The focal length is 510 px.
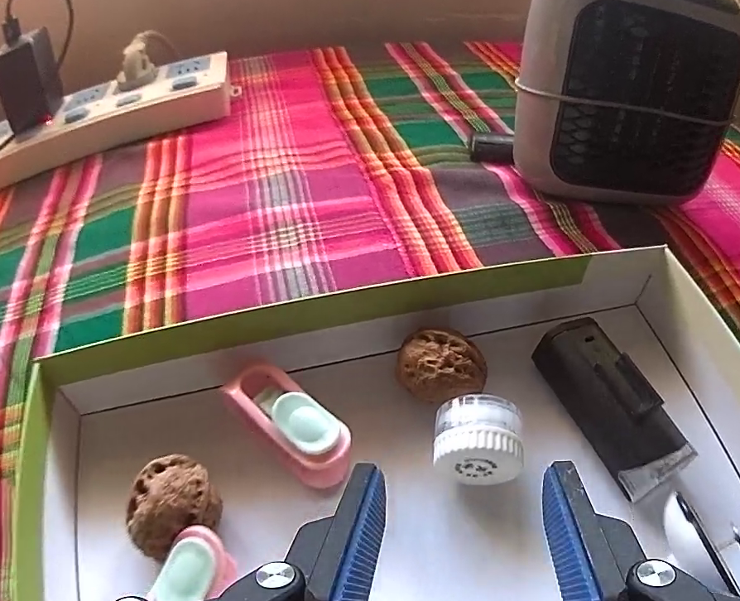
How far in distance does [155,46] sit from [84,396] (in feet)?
0.992

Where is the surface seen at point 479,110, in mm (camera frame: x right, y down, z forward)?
(71, -132, 330)

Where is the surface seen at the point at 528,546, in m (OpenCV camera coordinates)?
(0.046, 0.075, 0.136)

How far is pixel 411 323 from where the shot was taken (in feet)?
0.580

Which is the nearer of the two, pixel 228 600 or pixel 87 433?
pixel 228 600

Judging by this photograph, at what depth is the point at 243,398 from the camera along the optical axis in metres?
0.151

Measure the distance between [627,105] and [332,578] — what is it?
0.224m

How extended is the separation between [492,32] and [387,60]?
0.152 metres

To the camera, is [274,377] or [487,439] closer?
[487,439]

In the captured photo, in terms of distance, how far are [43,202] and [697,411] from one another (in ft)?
1.223

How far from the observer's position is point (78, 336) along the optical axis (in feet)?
0.652

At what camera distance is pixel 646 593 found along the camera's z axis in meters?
0.062

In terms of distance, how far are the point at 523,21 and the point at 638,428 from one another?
480 mm

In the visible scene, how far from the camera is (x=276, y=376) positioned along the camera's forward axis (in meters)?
0.157

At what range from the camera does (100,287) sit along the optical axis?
0.218m

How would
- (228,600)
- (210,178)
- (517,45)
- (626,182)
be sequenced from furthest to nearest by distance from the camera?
(517,45) > (210,178) > (626,182) > (228,600)

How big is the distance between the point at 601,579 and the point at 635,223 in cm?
22.1

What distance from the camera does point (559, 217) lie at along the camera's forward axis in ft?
0.802

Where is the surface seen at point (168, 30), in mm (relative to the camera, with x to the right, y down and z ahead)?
(-208, -265, 426)

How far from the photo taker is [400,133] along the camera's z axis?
305 millimetres

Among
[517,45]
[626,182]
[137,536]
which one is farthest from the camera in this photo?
[517,45]

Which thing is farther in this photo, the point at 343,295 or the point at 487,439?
the point at 343,295

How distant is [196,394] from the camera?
0.578 feet
